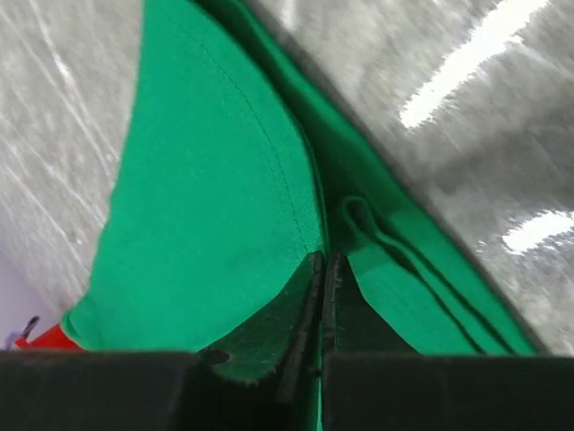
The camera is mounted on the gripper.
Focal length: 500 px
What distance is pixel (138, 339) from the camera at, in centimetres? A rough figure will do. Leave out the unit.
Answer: 45
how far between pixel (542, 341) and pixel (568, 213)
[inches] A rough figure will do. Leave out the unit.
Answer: 2
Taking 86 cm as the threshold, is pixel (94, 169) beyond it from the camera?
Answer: no
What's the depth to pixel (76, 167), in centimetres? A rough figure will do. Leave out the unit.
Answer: 37
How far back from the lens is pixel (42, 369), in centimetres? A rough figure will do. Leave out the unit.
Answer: 4
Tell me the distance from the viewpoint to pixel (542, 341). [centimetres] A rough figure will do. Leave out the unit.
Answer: 14
